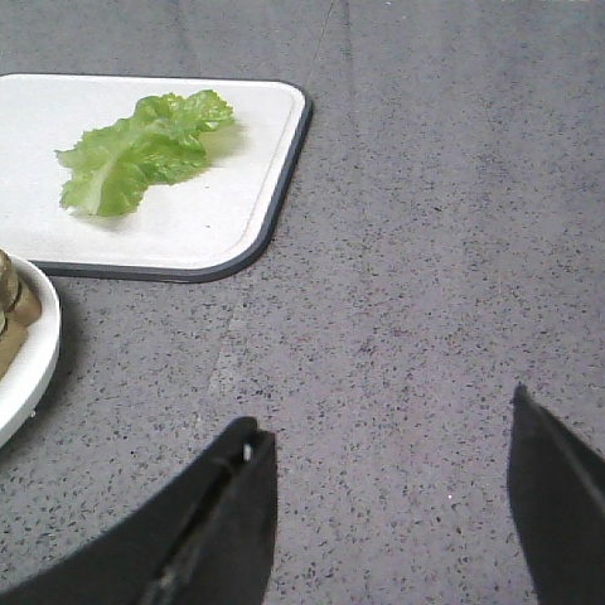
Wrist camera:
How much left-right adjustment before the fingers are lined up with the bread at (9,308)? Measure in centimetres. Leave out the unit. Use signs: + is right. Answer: -20.8
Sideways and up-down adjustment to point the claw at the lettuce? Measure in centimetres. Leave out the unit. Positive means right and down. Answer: (-17.4, -0.6)
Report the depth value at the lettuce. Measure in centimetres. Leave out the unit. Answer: 46.1
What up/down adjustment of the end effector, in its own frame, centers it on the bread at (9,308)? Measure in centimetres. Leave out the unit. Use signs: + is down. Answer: 6.1
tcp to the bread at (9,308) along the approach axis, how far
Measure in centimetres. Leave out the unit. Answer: 22.1
